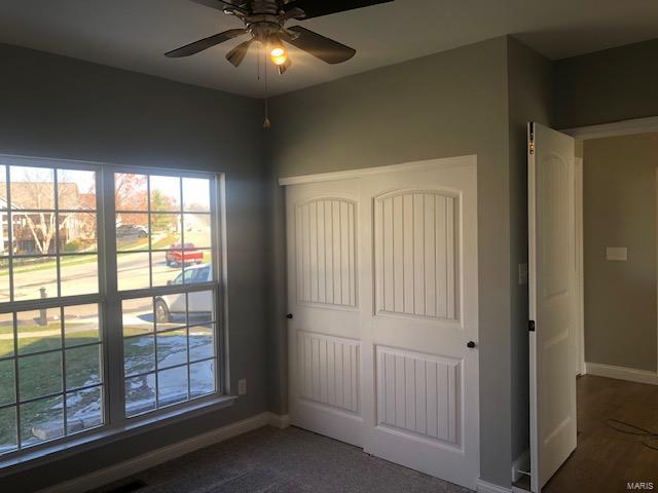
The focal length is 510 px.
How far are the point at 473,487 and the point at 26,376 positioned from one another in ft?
8.76

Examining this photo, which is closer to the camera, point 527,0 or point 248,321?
point 527,0

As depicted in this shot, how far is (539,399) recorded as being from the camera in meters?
2.82

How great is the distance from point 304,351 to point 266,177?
142cm

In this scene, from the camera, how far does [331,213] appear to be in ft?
12.3

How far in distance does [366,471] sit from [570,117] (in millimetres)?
2604

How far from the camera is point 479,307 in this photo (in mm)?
2965

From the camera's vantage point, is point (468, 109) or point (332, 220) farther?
point (332, 220)

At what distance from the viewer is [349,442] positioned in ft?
12.1

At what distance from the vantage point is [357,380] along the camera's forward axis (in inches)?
143

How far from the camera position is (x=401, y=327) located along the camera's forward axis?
3.34m

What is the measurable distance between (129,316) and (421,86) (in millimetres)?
2401

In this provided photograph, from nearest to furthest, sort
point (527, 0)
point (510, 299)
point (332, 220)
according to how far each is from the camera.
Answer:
1. point (527, 0)
2. point (510, 299)
3. point (332, 220)

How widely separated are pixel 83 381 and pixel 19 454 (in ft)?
1.63

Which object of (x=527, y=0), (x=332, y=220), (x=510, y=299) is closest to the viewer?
(x=527, y=0)

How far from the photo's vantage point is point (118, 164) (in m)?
3.27

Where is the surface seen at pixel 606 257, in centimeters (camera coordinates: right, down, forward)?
(269, 10, 498)

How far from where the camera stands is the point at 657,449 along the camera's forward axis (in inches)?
135

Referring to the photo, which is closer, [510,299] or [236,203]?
[510,299]

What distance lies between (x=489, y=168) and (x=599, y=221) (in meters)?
2.76

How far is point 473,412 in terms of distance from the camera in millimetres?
3023

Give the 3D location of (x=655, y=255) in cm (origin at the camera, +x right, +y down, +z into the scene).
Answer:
(299, 8, 470)

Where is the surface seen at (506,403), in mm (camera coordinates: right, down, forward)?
(988, 874, 2855)
